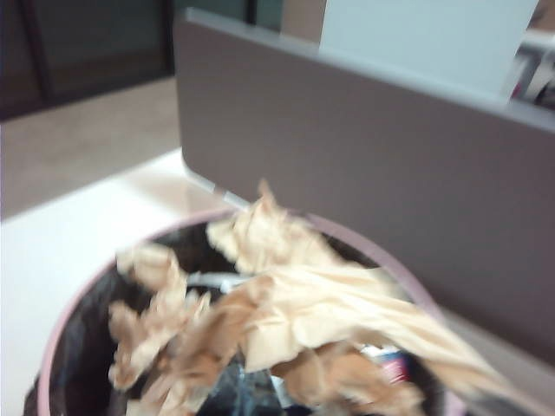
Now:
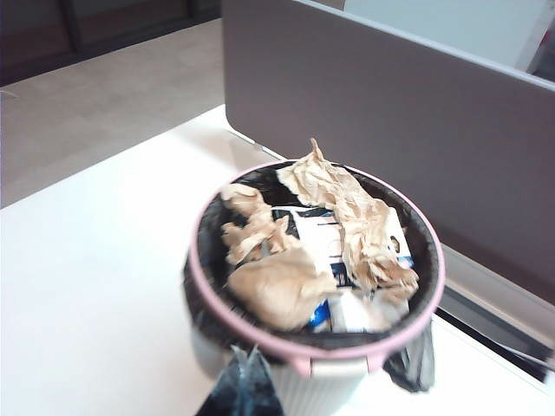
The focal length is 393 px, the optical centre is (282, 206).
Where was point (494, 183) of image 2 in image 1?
[499, 238]
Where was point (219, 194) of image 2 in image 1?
[116, 266]
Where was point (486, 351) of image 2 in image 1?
out of view
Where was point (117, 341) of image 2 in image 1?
out of view
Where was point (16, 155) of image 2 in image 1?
out of view
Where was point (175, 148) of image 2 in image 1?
[120, 197]
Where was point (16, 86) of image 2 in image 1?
out of view
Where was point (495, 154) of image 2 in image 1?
[498, 202]
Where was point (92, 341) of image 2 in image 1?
out of view
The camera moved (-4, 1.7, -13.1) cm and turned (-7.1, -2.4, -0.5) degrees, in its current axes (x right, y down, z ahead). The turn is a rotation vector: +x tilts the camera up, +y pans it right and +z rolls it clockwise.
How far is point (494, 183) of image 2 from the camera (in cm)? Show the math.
Same point in image 1: (499, 238)
Lens distortion: small
Without the rotation = (499, 238) rotated by (7.1, 2.4, 0.5) degrees = (520, 191)
Parallax in x = 520 - 494 = 26 px
Pixels from centre = 520 - 282 = 238 px
Depth = (focal length * move right - pixels from centre * move ahead) / parallax = (393 * (-4) - 238 * (-13.1)) / 26 = (-1572 - (-3117.8)) / 26 = 1545.8 / 26 = 59.5 cm
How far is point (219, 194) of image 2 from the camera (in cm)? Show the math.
Same point in image 1: (116, 266)
Lens distortion: small
Without the rotation = (116, 266) rotated by (7.1, 2.4, 0.5) degrees = (136, 215)
Parallax in x = 136 - 219 = -83 px
Pixels from centre = 136 - 282 = -146 px
Depth = (focal length * move right - pixels from centre * move ahead) / parallax = (393 * (-4) - (-146) * (-13.1)) / (-83) = (-1572 - 1912.6) / (-83) = -3484.6 / (-83) = 42.0 cm
